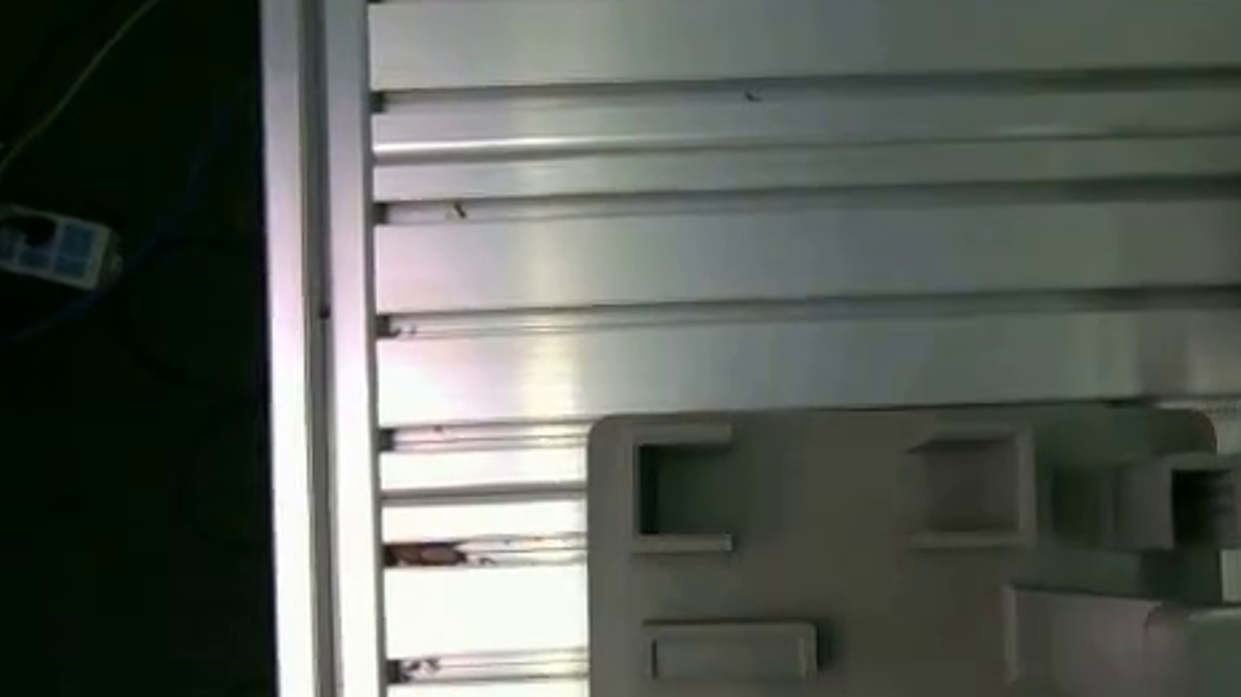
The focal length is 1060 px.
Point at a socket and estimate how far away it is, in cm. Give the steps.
Location: (76, 260)
Edges: (1, 269), (16, 206)
Size in the image = √((16 − 1)² + (269 − 206)²) = 65 px
Actual size ≈ 7.1 cm
Depth = focal length × actual size / size in the image = 1060 × 7.1 / 65 = 115.8 cm
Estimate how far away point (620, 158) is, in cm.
37.0
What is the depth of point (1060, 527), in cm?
36.3
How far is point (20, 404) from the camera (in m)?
1.162
